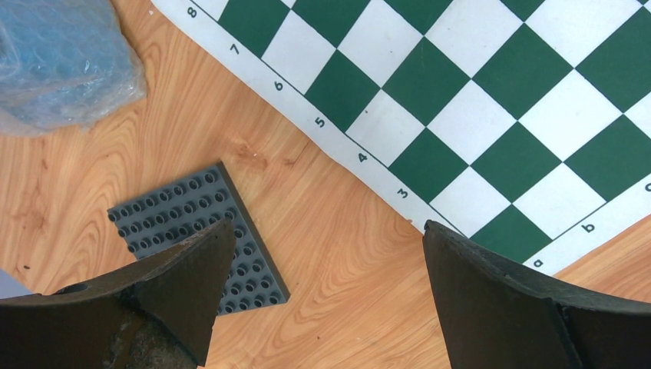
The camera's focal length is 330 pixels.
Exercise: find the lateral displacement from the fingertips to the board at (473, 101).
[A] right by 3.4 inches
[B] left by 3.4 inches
[A]
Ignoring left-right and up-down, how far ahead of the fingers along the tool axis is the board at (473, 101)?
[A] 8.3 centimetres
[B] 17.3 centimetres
[A]
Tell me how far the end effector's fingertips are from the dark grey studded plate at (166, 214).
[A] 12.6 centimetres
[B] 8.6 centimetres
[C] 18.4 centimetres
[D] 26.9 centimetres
[C]
